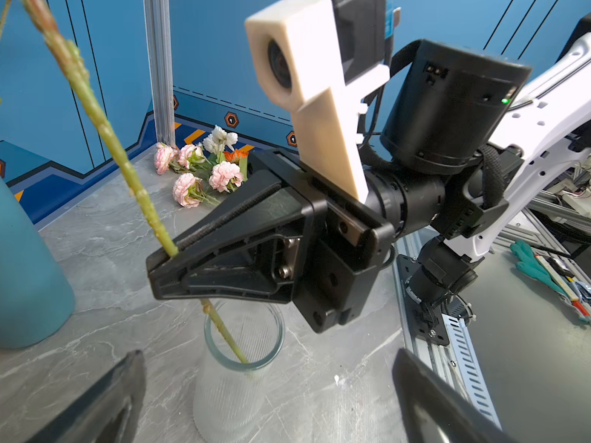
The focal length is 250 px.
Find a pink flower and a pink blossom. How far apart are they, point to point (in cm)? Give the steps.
Pink flower: pixel (225, 172), depth ~ 59.3 cm
Pink blossom: pixel (187, 182), depth ~ 58.3 cm
Gap across the image ~ 8.7 cm
Depth gap = 59.3 - 58.3 = 1.0 cm
Straight-line distance = sqrt(gap across the image**2 + depth gap**2) = sqrt(8.7**2 + 1.0**2) = 8.8 cm
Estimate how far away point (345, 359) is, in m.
0.41
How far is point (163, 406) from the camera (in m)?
0.32
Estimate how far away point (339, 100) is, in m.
0.10
